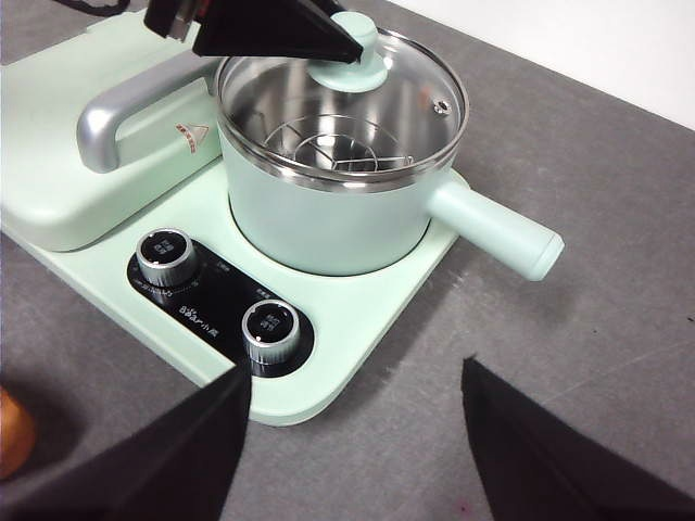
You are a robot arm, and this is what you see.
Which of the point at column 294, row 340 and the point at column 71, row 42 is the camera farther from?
the point at column 71, row 42
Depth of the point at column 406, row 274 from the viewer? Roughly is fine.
341 mm
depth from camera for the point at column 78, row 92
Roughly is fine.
366 mm
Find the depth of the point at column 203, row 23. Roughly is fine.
258 mm
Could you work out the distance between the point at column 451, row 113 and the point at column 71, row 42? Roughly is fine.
329 mm
